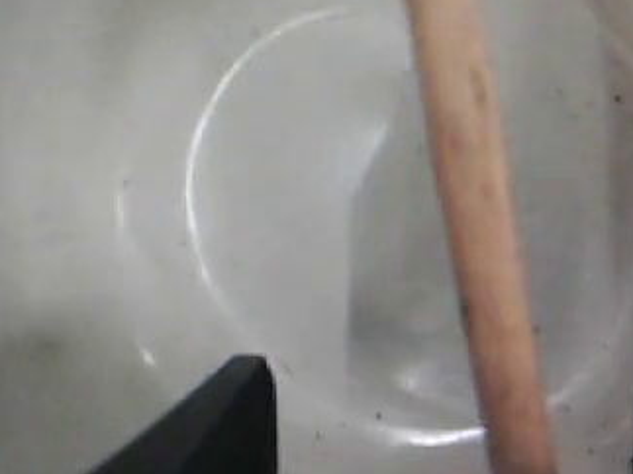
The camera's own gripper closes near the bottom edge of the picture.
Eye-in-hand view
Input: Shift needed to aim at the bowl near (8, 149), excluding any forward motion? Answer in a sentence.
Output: To line the gripper up with the bowl near (8, 149), it should move 6.0 centimeters left and 3.2 centimeters up.
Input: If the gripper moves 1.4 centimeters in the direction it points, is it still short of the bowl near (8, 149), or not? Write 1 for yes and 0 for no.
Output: 1
